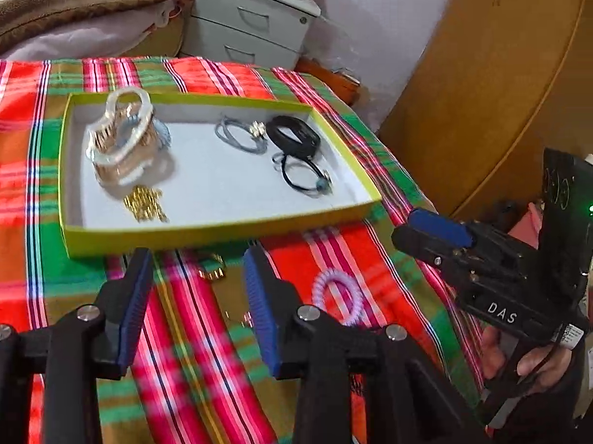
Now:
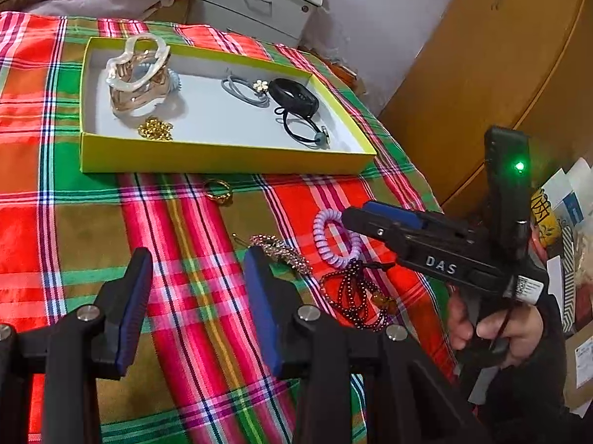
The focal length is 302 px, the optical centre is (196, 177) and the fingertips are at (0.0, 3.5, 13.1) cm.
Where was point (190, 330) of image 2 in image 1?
[183, 413]
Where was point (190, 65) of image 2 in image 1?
[180, 112]
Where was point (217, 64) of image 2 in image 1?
[209, 108]
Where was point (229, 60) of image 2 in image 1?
[222, 103]
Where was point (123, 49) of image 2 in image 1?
[104, 109]
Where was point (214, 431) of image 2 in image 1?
out of view
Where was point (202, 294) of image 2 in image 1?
[194, 379]
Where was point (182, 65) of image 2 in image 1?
[172, 113]
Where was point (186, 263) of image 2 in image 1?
[178, 349]
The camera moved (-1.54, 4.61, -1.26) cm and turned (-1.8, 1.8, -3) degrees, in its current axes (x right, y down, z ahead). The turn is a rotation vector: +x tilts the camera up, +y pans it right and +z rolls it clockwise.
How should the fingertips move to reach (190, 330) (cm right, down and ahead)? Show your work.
Same point in image 1: (183, 413)
Lens distortion: too large to triangulate
Depth ~ 14.8 cm
Right of the camera ~ -0.3 cm
Down from the camera ~ 8.3 cm
From the fingertips = (right, down, depth) - fingertips = (-0.3, 8.3, 14.8) - (0.0, 3.5, 13.1) = (-0.3, 4.8, 1.7) cm
Would closing now pinch that exact spot? no
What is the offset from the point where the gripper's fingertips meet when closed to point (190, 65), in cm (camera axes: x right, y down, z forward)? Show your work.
Same point in image 1: (180, 112)
Lens distortion: too large to triangulate
Depth ~ 31.3 cm
Right of the camera ~ -0.7 cm
Down from the camera ~ -12.2 cm
From the fingertips = (right, down, depth) - fingertips = (-0.7, -12.2, 31.3) - (0.0, 3.5, 13.1) = (-0.7, -15.7, 18.2) cm
Would closing now pinch that exact spot? no
